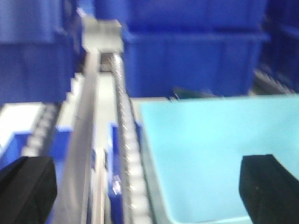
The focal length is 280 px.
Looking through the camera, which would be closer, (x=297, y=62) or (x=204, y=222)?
(x=204, y=222)

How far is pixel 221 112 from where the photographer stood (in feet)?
1.495

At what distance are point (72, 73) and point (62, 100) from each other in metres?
0.068

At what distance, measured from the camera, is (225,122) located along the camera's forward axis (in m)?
0.466

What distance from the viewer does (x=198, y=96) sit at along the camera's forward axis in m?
0.665

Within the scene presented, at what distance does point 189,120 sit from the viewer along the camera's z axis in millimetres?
454

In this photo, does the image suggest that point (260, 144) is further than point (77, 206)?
Yes

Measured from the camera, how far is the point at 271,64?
0.831 m

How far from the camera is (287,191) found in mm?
93

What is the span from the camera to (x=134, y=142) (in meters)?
0.486

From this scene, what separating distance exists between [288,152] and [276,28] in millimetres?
442

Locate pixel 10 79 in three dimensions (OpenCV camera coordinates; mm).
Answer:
(-301, -69, 600)

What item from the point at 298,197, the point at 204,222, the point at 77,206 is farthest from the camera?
the point at 77,206

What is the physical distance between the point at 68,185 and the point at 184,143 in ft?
0.635

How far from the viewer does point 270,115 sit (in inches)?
18.54

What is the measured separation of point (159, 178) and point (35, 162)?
0.678ft

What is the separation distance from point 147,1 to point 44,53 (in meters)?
0.255

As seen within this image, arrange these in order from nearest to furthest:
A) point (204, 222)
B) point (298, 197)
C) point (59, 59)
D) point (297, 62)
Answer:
1. point (298, 197)
2. point (204, 222)
3. point (59, 59)
4. point (297, 62)

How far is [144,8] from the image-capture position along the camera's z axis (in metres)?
0.632

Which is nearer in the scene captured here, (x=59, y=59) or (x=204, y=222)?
(x=204, y=222)

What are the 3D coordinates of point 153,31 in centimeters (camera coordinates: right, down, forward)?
(1.0, -19.5, 66.4)

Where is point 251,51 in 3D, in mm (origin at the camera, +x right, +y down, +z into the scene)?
(246, -148, 677)

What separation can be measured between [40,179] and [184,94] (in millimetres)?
573
